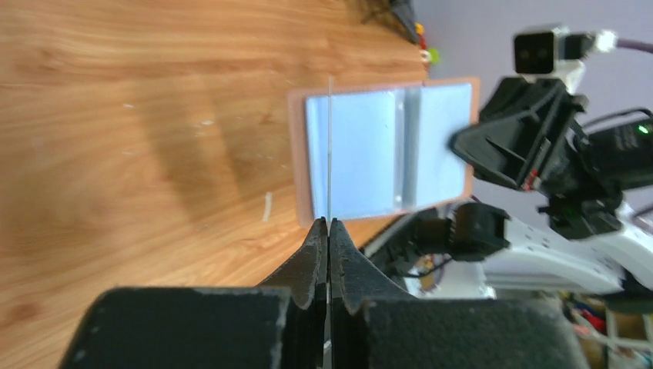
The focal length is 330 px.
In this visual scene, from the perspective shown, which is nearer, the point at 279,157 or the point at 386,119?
the point at 386,119

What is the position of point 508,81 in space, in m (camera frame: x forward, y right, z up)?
(0.314, 0.167, 0.102)

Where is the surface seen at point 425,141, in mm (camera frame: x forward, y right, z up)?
(250, 70, 35)

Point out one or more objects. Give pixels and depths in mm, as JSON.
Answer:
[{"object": "card", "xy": [329, 154], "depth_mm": 230}]

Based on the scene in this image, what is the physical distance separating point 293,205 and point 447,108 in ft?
0.69

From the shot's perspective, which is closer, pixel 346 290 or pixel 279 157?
pixel 346 290

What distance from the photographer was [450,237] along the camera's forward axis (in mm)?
531

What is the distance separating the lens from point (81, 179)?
24.0 cm

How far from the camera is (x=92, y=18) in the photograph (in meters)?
0.26

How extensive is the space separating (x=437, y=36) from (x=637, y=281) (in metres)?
0.60

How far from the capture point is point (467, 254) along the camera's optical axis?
20.21 inches

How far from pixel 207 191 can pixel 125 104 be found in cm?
9.9

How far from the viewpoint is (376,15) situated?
1.990 ft

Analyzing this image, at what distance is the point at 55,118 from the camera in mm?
234

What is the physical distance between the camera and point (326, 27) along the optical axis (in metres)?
0.49

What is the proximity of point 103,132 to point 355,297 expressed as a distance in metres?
0.27

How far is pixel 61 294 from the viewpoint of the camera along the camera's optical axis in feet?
0.73

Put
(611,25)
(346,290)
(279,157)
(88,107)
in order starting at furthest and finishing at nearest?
1. (611,25)
2. (279,157)
3. (88,107)
4. (346,290)
